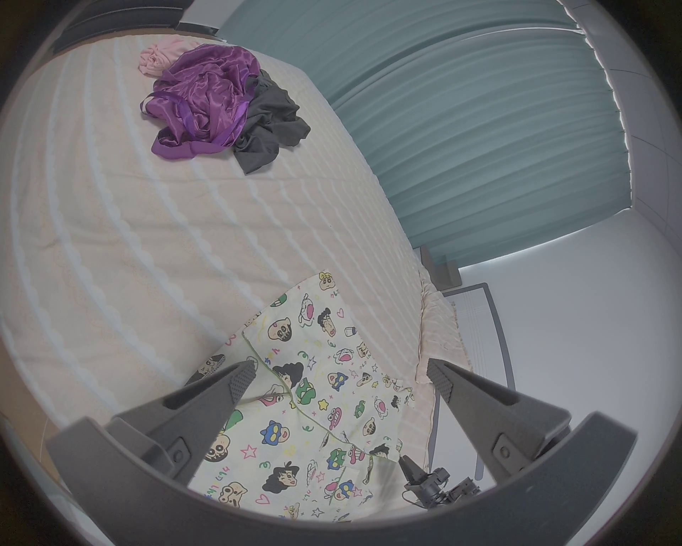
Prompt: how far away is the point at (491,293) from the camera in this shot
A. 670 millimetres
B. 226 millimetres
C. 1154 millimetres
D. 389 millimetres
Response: C

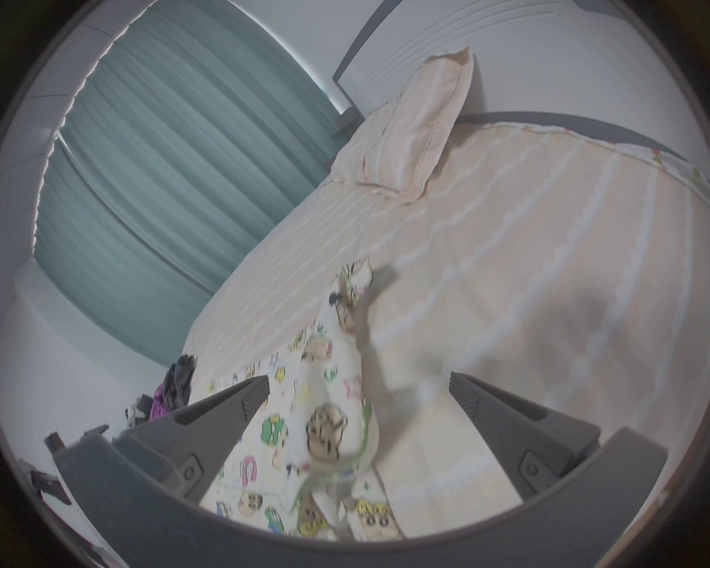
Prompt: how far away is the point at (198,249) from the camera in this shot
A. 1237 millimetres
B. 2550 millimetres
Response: A

